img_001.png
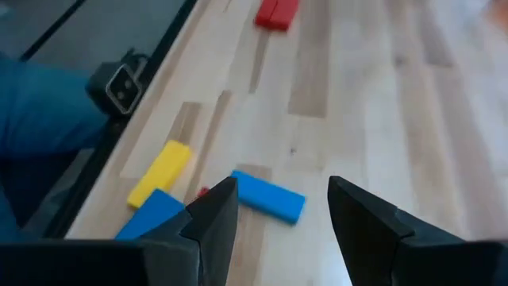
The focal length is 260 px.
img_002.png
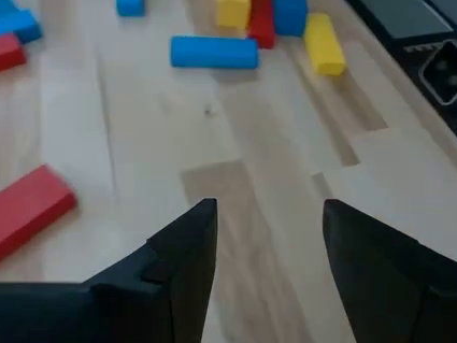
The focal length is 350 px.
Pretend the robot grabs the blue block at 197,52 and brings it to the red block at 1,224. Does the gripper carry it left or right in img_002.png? left
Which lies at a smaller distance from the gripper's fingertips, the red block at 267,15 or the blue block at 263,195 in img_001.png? blue block
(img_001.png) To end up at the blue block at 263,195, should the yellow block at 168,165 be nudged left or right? right
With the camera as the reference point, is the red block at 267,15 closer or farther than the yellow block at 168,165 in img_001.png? farther
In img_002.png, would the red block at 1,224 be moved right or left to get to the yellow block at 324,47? right
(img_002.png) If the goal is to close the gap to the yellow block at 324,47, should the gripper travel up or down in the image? up
